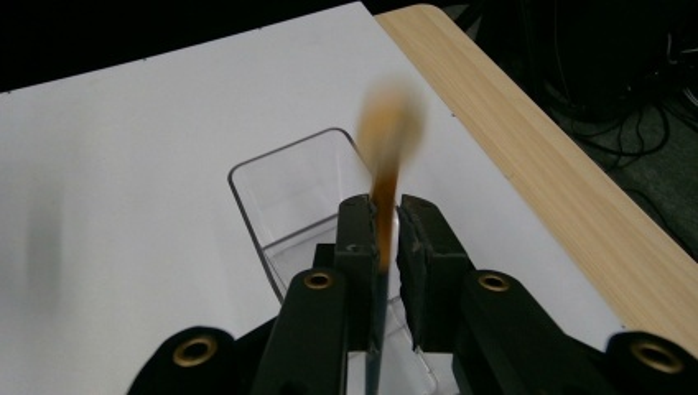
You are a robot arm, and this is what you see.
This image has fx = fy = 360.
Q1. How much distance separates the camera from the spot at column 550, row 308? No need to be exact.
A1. Depth: 24 centimeters.

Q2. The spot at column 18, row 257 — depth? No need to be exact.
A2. 26 centimeters, roughly.

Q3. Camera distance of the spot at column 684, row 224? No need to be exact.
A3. 112 centimeters.

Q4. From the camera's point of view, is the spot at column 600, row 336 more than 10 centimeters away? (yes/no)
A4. Yes

